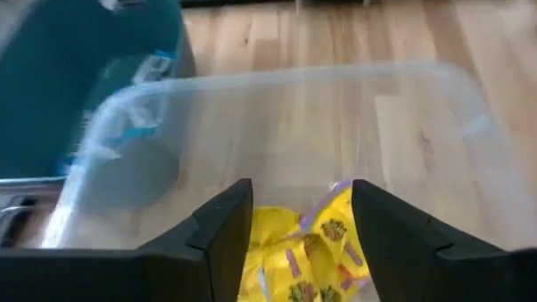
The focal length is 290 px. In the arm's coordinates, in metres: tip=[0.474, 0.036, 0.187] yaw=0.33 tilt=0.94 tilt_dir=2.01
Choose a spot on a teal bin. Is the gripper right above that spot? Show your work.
Teal bin: at (97, 27)
Where the gripper would land: (321, 273)
Gap right in the image ≈ -0.280 m
Gap up in the image ≈ 0.310 m
Image right, in the arm's axes = (cos(yaw), sin(yaw)) = (cos(0.33), sin(0.33)) = (0.946, 0.324)
Image up, in the arm's axes = (-sin(yaw), cos(yaw)) = (-0.324, 0.946)
Move = gap right × image right + gap up × image up = -0.280 × (0.946, 0.324) + 0.310 × (-0.324, 0.946) = (-0.365, 0.203) m
Goal = tip + move = (0.474, 0.036) + (-0.365, 0.203) = (0.109, 0.239) m
Length of the move = √((-0.365)² + 0.203²) = 0.418 m
Lined up (within 0.02 m)? 0.418 ≥ 0.02, so no
